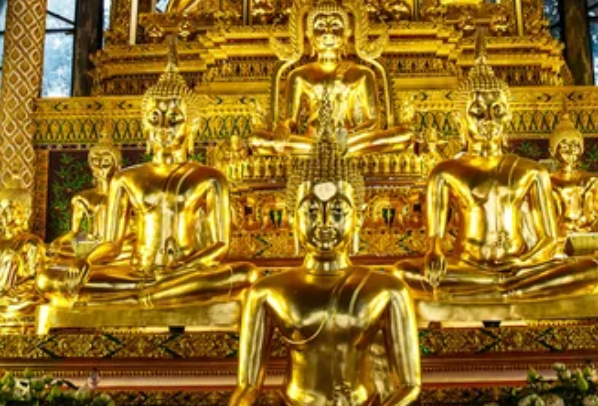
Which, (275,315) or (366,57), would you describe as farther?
(366,57)

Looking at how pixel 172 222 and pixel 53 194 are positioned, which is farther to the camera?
pixel 53 194

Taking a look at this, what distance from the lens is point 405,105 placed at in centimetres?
644

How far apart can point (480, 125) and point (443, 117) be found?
2.51m

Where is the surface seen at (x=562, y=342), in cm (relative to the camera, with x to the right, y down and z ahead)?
(110, 58, 353)

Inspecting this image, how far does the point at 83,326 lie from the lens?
3912 mm

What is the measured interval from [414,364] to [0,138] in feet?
16.7

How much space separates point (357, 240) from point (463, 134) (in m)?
0.93

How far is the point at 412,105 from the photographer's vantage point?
20.9ft

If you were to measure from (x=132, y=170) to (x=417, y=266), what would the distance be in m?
1.62

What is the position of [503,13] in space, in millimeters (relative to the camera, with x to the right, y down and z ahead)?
(2077, -1919, 8528)

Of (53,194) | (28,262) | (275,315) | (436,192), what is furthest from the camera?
(53,194)

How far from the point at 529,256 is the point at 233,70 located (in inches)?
157

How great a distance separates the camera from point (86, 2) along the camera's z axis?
11.1 meters

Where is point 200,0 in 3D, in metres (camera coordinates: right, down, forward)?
(-1.03, -2.12, 8.94)

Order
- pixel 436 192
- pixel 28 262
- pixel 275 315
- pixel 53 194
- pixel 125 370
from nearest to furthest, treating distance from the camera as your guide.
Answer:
1. pixel 275 315
2. pixel 125 370
3. pixel 436 192
4. pixel 28 262
5. pixel 53 194

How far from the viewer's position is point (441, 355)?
3587mm

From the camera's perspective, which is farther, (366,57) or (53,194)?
(53,194)

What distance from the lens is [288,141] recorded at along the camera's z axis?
5272mm

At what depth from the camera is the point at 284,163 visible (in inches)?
219

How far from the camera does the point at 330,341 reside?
115 inches

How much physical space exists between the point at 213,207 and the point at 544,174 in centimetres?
169

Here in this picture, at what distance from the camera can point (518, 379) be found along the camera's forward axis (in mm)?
3493
